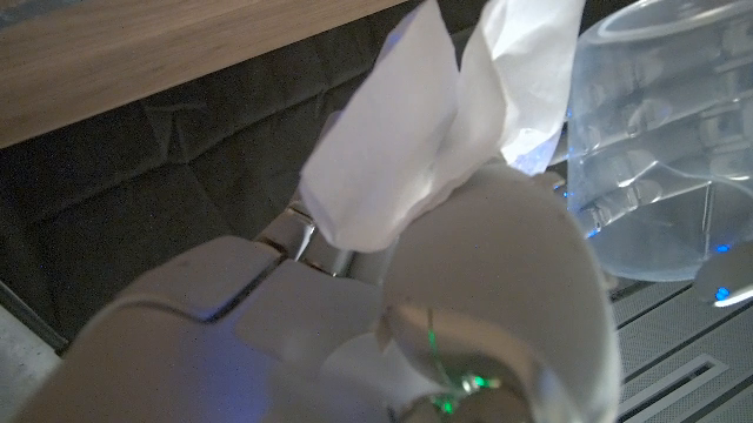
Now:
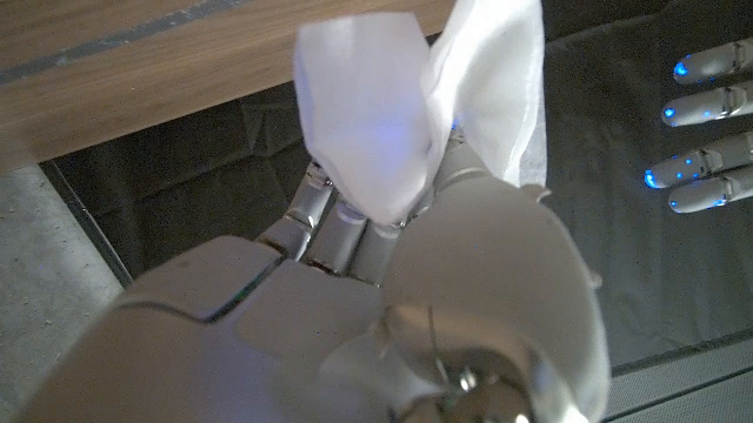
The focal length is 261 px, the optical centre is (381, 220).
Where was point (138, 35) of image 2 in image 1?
out of view
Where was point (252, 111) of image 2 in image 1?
[158, 113]
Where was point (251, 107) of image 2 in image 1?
[155, 109]
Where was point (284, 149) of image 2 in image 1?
[204, 154]
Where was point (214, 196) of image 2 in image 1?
[129, 212]
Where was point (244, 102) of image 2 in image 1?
[144, 104]
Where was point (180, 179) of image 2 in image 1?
[81, 196]
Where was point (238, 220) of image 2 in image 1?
[162, 235]
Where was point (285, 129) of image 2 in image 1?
[202, 131]
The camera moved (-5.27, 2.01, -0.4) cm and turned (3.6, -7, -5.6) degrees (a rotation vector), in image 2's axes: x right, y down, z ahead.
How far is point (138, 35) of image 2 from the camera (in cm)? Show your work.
In image 1: out of view, so can't triangulate
Depth by eye ≈ 22.0 cm
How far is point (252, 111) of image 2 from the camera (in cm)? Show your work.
In image 1: (158, 113)
Lens distortion: small, but non-square pixels can throw off triangulation
Depth by eye ≈ 47.4 cm
